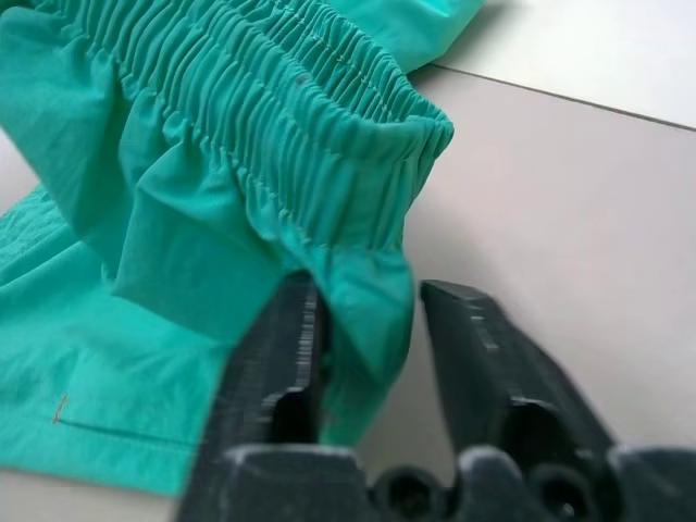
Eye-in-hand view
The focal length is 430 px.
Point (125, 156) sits 100 millimetres from the camera.
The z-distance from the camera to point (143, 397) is 140 millimetres.
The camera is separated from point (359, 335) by 77 millimetres.
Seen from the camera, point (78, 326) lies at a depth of 170 millimetres.
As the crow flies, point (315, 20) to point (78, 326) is 146 millimetres.
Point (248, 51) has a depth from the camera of 90 millimetres.
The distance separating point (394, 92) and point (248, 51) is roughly 35 millimetres.
